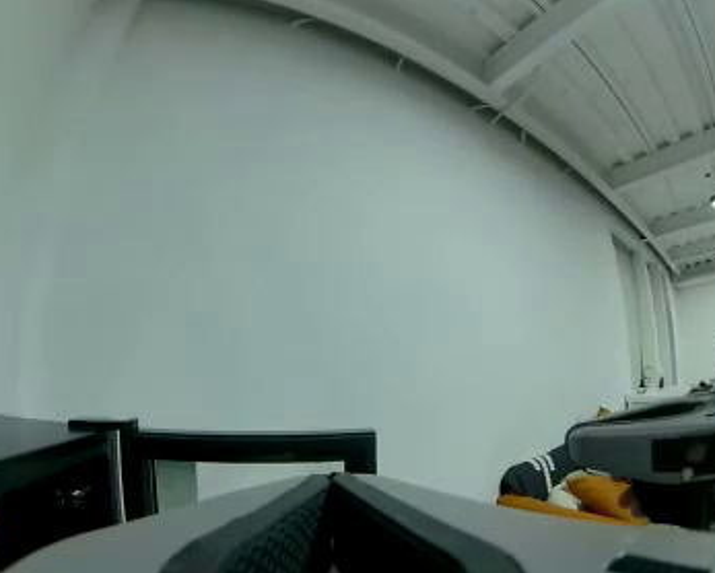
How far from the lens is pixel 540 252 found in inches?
68.54

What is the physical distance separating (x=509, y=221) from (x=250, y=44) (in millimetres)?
1532

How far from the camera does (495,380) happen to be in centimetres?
130.0

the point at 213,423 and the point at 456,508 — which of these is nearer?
the point at 456,508

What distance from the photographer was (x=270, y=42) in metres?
1.163

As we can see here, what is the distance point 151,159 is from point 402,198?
0.935m

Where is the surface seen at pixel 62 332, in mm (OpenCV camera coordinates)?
(-757, 106, 593)

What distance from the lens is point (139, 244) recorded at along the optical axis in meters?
0.746

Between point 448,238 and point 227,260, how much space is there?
92.2 cm

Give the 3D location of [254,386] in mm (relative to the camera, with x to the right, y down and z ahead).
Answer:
(-289, 282, 815)

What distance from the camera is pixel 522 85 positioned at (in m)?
1.734

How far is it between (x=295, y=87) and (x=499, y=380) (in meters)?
1.523

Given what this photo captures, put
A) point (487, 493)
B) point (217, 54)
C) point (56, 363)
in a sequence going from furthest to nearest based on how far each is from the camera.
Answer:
point (487, 493)
point (217, 54)
point (56, 363)

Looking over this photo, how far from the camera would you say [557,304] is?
5.647 feet

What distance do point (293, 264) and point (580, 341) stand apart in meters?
1.883

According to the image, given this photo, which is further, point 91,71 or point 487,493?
point 487,493

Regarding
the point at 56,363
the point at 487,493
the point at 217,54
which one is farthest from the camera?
the point at 487,493

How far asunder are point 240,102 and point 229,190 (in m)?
0.390

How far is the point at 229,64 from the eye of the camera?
40.60 inches

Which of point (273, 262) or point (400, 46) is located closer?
point (273, 262)

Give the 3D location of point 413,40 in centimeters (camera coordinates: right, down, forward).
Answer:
(30.4, -124.7, 137.2)

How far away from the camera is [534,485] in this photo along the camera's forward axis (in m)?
1.176

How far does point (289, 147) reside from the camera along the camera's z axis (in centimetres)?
106.7
